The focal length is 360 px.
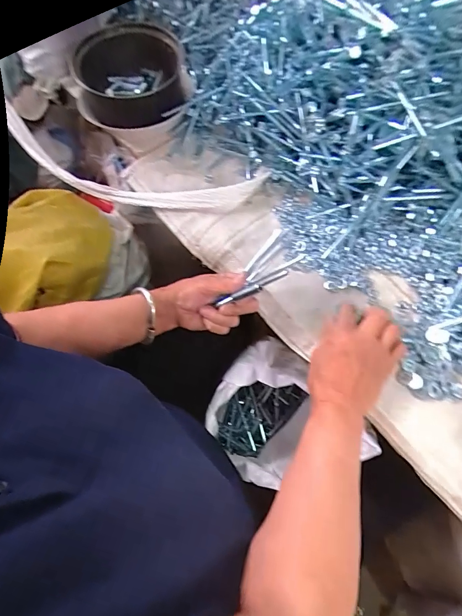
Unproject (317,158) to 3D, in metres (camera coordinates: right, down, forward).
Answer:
(0.126, -0.218, 0.532)

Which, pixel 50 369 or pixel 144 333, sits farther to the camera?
pixel 144 333

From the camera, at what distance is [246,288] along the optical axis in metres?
0.445

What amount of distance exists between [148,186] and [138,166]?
0.138ft

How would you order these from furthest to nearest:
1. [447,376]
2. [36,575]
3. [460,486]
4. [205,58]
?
[205,58], [447,376], [460,486], [36,575]

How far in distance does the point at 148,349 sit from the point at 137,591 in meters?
0.515

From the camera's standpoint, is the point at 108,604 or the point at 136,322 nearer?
the point at 108,604

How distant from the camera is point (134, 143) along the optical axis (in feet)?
2.012

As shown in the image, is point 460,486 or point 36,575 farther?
point 460,486

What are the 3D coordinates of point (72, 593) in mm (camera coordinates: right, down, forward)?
(-78, 141, 180)

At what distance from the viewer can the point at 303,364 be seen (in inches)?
23.41

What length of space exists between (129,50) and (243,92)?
0.230 metres

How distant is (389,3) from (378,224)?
0.269 metres

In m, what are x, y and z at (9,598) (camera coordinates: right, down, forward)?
(-0.098, 0.128, 0.161)

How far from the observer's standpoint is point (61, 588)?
17.8 cm

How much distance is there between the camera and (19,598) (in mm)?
164

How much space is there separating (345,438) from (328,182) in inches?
14.56

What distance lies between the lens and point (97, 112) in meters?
0.596

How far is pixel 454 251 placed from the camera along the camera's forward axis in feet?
1.601

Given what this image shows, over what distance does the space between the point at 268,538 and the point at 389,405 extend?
0.698 feet

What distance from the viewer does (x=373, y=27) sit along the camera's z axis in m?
0.429

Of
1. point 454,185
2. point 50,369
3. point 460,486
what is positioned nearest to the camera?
point 50,369

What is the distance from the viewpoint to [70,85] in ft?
2.286
